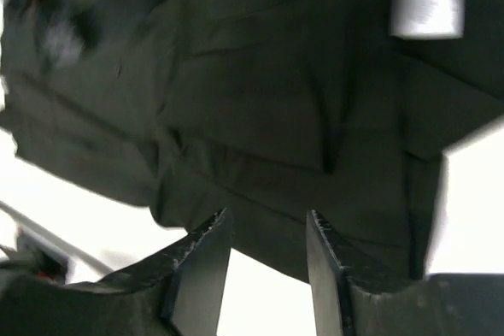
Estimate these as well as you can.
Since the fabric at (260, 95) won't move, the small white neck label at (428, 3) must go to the left in the image to meet it.
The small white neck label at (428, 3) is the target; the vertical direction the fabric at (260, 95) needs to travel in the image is up.
